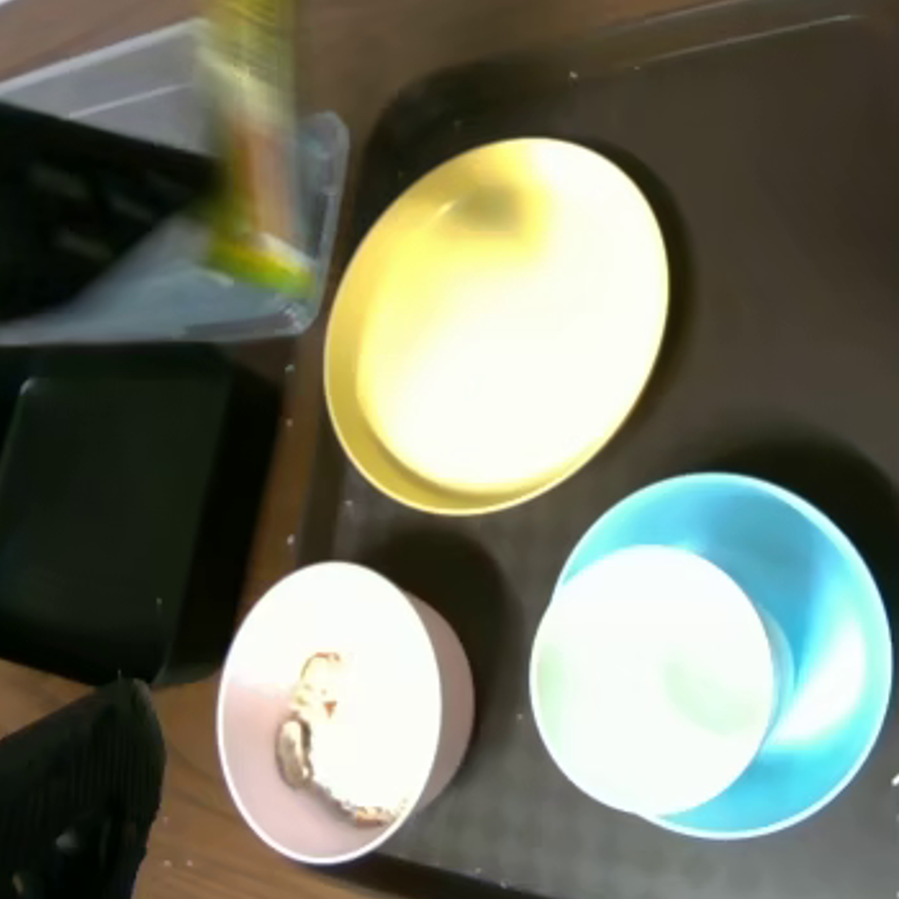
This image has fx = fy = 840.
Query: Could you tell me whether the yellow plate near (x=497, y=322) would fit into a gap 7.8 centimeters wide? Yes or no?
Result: No.
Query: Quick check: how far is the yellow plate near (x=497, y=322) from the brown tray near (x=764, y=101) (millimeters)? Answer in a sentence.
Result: The vector from the yellow plate near (x=497, y=322) to the brown tray near (x=764, y=101) has a length of 158 millimeters.
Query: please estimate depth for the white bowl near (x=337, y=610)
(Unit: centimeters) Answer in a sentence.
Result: The white bowl near (x=337, y=610) sits 37.8 centimeters from the camera.
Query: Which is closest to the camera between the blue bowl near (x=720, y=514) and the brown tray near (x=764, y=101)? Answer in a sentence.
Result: Of the blue bowl near (x=720, y=514) and the brown tray near (x=764, y=101), the one in front from the camera's view is the blue bowl.
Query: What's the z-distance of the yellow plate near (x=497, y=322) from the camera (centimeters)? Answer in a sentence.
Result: The distance between the lens and the yellow plate near (x=497, y=322) is 40.7 centimeters.
